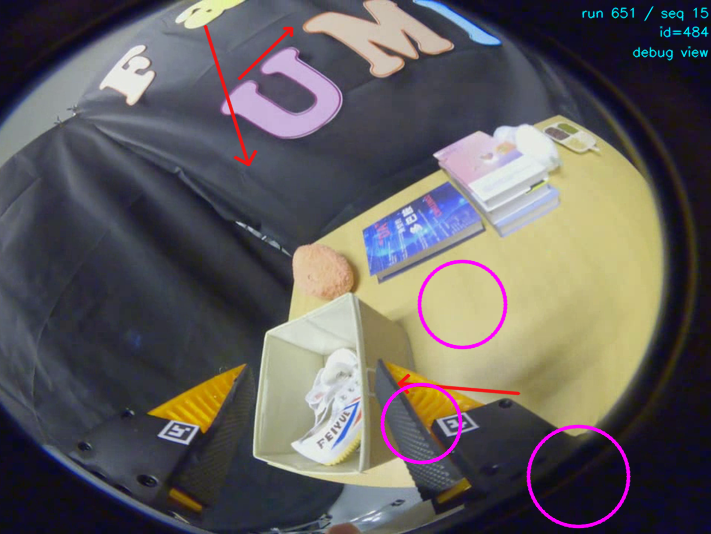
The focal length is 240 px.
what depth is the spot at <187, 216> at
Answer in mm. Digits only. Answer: 633
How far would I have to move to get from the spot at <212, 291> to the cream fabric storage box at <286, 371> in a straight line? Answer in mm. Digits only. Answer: 412
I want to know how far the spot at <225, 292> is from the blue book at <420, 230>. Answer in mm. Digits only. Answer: 584
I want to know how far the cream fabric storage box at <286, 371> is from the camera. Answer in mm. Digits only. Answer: 372
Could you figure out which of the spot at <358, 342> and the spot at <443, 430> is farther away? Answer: spot at <358, 342>
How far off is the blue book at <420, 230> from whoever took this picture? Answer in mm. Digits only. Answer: 507
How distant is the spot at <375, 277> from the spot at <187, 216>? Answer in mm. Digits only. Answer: 623
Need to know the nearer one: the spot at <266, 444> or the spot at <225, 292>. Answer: spot at <266, 444>
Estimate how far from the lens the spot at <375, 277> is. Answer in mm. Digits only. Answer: 552
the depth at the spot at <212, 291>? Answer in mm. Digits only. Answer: 622
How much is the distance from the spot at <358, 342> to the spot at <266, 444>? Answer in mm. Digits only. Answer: 242
